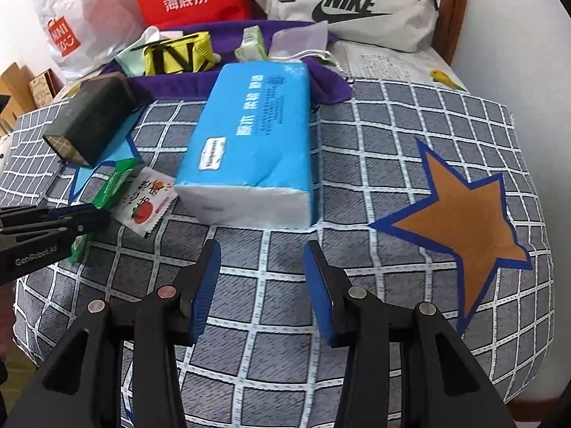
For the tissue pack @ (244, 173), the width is 8.4 cm.
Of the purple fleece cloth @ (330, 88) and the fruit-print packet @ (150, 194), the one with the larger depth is the purple fleece cloth.
